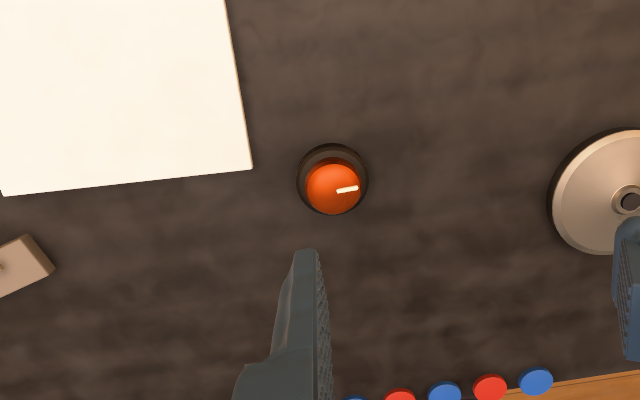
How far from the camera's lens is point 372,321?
44.0cm

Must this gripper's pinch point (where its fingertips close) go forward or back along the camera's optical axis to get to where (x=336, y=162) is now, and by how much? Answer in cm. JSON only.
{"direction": "forward", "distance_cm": 14.9}

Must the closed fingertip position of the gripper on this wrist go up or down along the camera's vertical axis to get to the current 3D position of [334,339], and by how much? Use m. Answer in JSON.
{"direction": "down", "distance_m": 0.108}

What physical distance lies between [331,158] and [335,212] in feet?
0.149

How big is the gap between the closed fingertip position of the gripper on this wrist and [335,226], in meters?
0.202

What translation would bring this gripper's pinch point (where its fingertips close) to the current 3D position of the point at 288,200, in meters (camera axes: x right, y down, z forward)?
(-0.030, -0.037, 0.190)

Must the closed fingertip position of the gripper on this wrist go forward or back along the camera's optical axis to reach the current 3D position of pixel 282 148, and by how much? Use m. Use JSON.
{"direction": "forward", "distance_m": 0.173}

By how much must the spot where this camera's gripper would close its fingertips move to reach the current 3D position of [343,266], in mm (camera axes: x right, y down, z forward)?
(21, 27, 216)

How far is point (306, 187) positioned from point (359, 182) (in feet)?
0.144

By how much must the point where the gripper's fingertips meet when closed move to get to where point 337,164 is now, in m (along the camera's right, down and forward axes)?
(0.012, -0.066, 0.147)

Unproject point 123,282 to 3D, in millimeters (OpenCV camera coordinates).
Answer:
(-190, 80, 417)

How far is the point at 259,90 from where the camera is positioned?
355 mm

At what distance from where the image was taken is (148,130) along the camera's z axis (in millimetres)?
357

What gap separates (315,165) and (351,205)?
45 mm

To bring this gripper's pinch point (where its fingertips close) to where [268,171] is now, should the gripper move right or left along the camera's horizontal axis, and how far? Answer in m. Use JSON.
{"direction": "left", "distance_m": 0.047}

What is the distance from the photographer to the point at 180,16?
32.7 centimetres

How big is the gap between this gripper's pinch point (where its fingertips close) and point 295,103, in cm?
19.9

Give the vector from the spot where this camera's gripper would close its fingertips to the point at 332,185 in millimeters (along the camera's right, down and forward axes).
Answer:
(8, -49, 149)

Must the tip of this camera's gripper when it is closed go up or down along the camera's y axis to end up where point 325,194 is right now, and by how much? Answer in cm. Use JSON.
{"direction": "up", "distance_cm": 4.2}

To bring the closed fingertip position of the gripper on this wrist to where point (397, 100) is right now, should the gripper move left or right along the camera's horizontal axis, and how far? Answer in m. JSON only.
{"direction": "right", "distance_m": 0.063}
